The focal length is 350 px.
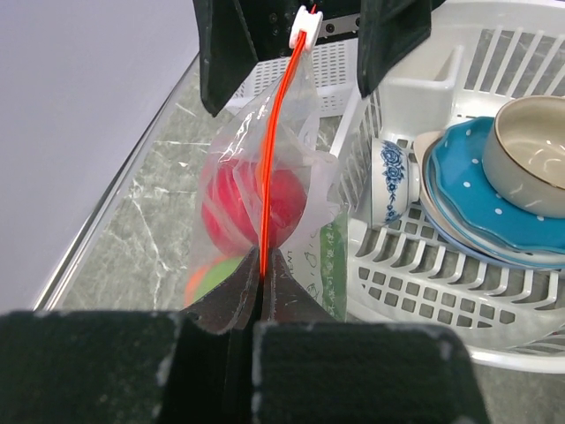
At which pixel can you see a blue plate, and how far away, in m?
[477,203], 0.386 m

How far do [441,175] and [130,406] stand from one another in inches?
17.07

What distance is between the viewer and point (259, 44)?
24.0cm

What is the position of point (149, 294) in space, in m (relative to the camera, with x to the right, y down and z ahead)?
(-0.206, 0.126, 0.538)

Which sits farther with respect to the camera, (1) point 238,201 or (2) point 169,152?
(2) point 169,152

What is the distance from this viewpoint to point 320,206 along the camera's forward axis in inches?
6.19

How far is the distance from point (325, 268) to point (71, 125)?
1.853ft

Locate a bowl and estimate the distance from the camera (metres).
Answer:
[538, 142], 0.420 metres

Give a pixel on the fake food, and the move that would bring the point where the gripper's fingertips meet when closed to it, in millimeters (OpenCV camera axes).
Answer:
[231, 208], offset (-17, -21, 13)

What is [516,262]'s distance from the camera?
0.345 m

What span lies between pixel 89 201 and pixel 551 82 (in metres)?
0.751

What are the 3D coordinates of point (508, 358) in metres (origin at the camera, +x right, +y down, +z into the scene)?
(0.174, 0.110, 0.261)

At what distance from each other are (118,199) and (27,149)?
162 millimetres

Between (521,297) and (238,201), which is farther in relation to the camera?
(521,297)

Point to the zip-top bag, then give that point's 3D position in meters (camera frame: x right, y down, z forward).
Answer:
[296,116], at (0.006, -0.041, 0.146)

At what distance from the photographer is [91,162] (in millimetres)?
620

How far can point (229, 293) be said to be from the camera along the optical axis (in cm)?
9.3

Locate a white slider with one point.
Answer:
(305,21)

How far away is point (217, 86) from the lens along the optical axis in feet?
0.664

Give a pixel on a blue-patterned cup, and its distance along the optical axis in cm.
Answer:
(388,181), 39.2 cm

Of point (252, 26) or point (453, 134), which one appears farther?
point (453, 134)

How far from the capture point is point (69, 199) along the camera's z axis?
0.603 m

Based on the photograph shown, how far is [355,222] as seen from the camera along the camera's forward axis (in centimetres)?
44.9
